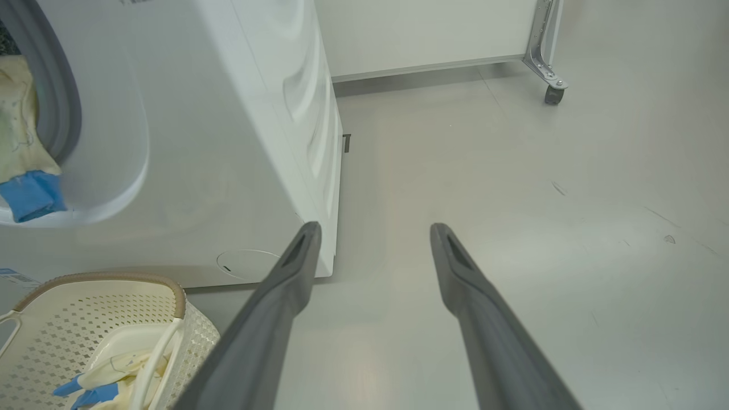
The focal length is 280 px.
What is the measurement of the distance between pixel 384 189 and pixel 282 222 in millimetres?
285

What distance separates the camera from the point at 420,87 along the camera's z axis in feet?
2.678

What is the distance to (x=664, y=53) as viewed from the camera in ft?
2.583

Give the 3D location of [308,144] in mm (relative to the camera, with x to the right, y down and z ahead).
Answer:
(-72, -76, 361)

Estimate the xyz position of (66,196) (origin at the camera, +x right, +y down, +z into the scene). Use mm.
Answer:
(-323, -8, 291)

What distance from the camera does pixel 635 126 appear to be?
0.592 meters

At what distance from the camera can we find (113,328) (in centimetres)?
41.3

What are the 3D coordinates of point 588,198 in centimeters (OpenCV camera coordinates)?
(39.3, -0.9, 48.6)

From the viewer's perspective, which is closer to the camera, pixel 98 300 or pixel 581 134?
pixel 98 300

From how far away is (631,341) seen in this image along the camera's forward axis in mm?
335

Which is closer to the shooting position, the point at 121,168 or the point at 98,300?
the point at 121,168

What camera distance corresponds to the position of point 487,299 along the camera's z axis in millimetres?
71

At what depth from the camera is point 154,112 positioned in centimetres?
20.3

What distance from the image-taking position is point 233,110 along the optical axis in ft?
0.678

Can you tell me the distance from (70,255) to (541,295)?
25.03 inches

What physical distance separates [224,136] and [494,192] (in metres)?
0.464

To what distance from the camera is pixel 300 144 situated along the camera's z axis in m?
0.325

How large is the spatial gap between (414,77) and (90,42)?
814mm

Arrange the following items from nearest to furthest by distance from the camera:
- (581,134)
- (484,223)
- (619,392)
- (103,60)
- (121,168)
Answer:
(103,60)
(121,168)
(619,392)
(484,223)
(581,134)

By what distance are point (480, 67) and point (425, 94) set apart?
0.224 meters

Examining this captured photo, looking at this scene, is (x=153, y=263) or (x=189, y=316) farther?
(x=153, y=263)

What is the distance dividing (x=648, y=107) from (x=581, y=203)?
15.58 inches

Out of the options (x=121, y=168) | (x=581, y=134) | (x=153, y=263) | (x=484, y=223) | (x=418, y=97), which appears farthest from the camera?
(x=418, y=97)
